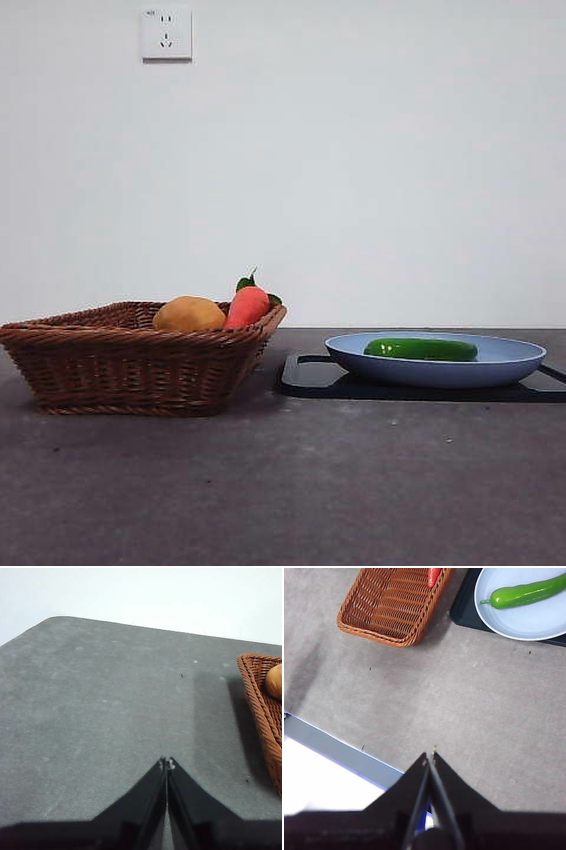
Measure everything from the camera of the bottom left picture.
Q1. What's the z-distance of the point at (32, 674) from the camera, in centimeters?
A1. ~46.5 cm

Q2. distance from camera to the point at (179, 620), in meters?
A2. ~0.738 m

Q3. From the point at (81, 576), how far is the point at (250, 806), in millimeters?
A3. ~659 mm

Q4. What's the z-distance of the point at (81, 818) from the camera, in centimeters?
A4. ~24.6 cm

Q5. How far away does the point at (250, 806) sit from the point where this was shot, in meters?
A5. ~0.267 m

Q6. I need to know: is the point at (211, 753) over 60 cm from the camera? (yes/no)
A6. no

